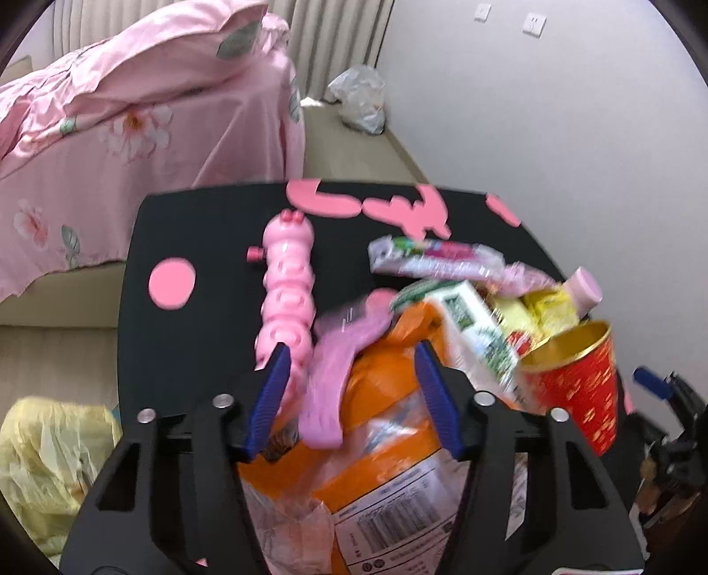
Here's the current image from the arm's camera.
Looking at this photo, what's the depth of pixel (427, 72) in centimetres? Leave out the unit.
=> 103.6
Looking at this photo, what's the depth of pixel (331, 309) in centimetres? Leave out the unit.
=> 19.1
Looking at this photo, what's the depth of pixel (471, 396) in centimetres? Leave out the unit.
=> 7.7
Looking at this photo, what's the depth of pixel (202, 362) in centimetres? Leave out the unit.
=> 14.1
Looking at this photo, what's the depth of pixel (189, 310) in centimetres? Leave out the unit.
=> 15.8
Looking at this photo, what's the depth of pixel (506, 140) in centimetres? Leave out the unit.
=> 71.5
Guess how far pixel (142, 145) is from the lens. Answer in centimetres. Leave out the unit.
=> 22.9
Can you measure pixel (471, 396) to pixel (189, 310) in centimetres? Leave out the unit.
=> 16.9
